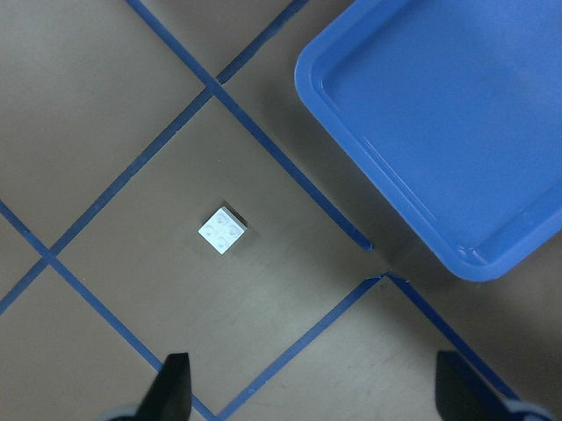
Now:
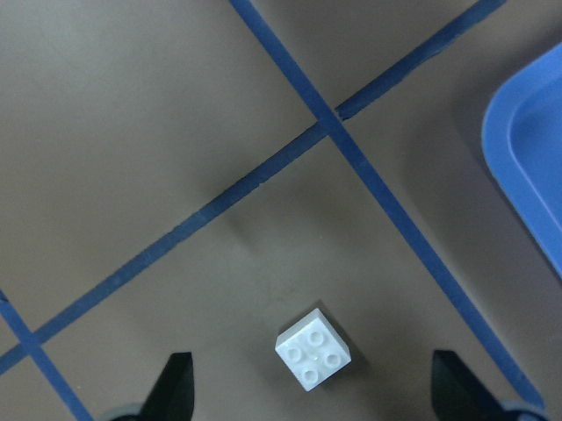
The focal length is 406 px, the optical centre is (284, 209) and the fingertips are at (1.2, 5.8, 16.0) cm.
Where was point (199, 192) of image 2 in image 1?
[139, 143]
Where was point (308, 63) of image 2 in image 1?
[194, 51]
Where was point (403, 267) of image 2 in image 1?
[272, 172]
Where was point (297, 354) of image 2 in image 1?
[211, 232]
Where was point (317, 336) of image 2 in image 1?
[221, 219]
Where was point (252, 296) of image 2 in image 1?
[183, 203]
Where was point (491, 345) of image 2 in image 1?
[332, 213]
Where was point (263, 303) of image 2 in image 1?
[190, 207]
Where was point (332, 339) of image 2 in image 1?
[231, 220]
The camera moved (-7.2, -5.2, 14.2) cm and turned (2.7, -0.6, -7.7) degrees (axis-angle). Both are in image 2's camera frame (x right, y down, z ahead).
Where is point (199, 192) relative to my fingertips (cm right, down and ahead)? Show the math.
Same point in image 1: (139, 143)
Lens distortion: small
With the camera's turn undone = (139, 143) rotated by (-2.7, 0.6, 7.7) degrees = (154, 144)
Parallax in y = 144 - 192 = -48 px
Pixels from centre = 144 - 209 = -65 px
Depth = (focal length × move down - pixels from centre × move ahead) / parallax = (406 × (-5.2) - (-65) × 14.2) / (-48) = (-2111.2 - (-923)) / (-48) = -1188.2 / (-48) = 24.8 cm
Right of the camera = (x - centre x) × depth / focal length = (199 - 284) × 24.8 / 406 = -5.2 cm
Down from the camera = (y - centre y) × depth / focal length = (192 - 209) × 24.8 / 406 = -1.0 cm
From the fingertips = (right, down, depth) - fingertips = (-5.2, -1.0, 24.8) - (1.2, 5.8, 16.0) = (-6.4, -6.8, 8.8) cm
Between the fingers? no
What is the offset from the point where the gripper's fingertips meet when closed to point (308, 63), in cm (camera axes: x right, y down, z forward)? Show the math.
Same point in image 1: (194, 51)
Lens distortion: small
With the camera's turn undone = (194, 51) rotated by (-2.7, 0.6, 7.7) degrees = (220, 63)
Parallax in x = 220 - 308 = -88 px
Pixels from centre = 220 - 284 = -64 px
Depth = (focal length × move right - pixels from centre × move ahead) / parallax = (406 × (-7.2) - (-64) × 14.2) / (-88) = (-2923.2 - (-908.8)) / (-88) = -2014.4 / (-88) = 22.9 cm
Right of the camera = (x - centre x) × depth / focal length = (308 - 284) × 22.9 / 406 = 1.4 cm
Down from the camera = (y - centre y) × depth / focal length = (63 - 209) × 22.9 / 406 = -8.2 cm
From the fingertips = (right, down, depth) - fingertips = (1.4, -8.2, 22.9) - (1.2, 5.8, 16.0) = (0.2, -14.0, 6.9) cm
Between the fingers? no
